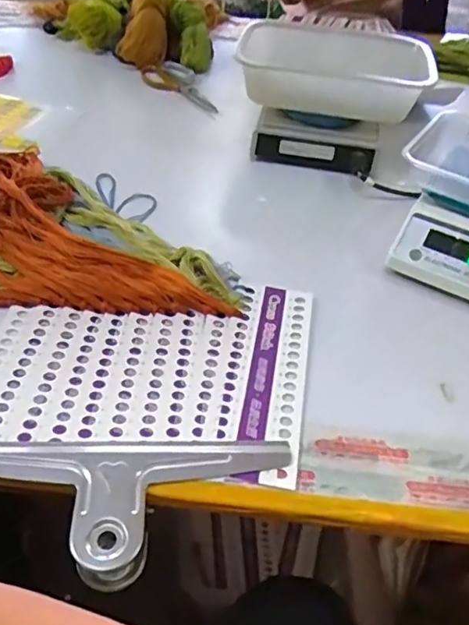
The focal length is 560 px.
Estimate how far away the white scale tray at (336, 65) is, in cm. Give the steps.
Endpoints: (235, 56), (438, 78)
Actual span ≈ 30.8 cm
Apparent span = sqrt((438 - 235)^2 + (78 - 56)^2) = 204 px
Depth = focal length * actual span / apparent span = 560 * 30.8 / 204 = 84.5 cm
